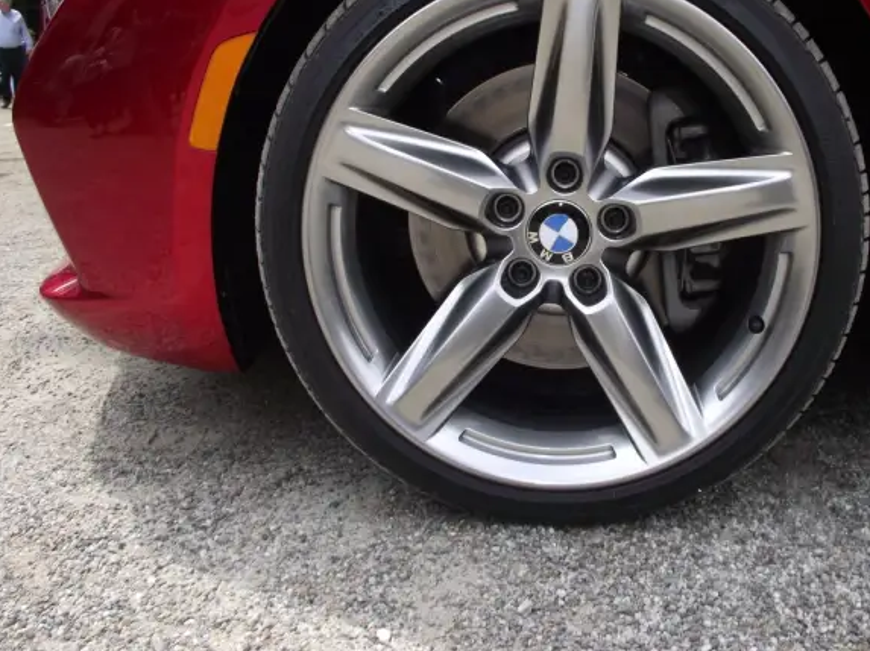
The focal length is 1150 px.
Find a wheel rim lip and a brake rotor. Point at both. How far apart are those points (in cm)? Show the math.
Wheel rim lip: pixel (469, 424), depth: about 124.1 cm
Brake rotor: pixel (504, 132), depth: about 131.2 cm
Offset across the image: about 32.1 cm
Depth offset = 131.2 - 124.1 = 7.1 cm
Total distance = sqrt(offset across the image^2 + depth offset^2) = sqrt(32.1^2 + 7.1^2) = 32.9 cm
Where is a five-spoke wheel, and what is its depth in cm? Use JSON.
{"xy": [561, 219], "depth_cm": 120.0}
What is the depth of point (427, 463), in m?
1.210
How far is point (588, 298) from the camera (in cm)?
120.6
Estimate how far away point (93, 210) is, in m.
1.225
